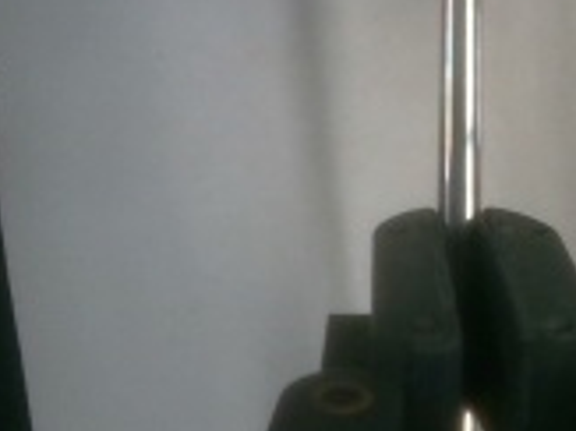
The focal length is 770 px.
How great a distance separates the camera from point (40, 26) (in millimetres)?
168

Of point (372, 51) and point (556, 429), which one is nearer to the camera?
point (556, 429)

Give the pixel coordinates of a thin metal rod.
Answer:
(457,22)

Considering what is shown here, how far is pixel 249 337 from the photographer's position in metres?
0.17

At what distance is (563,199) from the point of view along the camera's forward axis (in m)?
0.16

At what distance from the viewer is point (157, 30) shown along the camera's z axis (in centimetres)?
16.7

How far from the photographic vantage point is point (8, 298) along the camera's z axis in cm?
16.8

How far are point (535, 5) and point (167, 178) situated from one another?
0.288 feet

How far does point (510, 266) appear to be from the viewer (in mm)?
83

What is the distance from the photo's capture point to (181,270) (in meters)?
0.17

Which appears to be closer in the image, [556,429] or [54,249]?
[556,429]

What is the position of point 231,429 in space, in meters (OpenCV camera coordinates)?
(-0.011, 0.045, 0.165)

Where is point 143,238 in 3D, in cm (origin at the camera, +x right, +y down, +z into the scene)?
(-3.0, 0.5, 16.6)

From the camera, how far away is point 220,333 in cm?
16.6

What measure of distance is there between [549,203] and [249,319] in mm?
70

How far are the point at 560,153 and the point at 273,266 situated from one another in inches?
2.63

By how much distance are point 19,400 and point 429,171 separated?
3.88 inches
